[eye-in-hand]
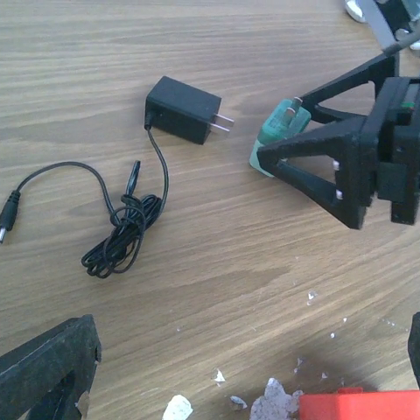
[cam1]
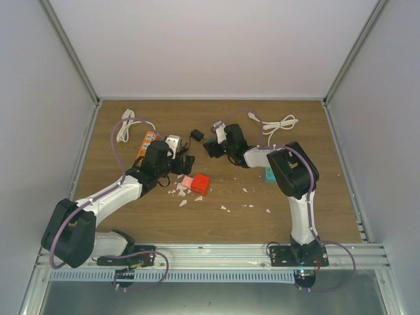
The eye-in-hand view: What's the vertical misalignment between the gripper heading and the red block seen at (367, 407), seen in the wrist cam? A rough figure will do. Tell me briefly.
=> 8 centimetres down.
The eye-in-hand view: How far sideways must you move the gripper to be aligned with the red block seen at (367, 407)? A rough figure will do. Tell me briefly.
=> Best guess: 5 centimetres to the right.
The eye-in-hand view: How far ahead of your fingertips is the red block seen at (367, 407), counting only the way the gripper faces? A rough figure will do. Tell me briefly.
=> The red block seen at (367, 407) is 3 centimetres ahead.
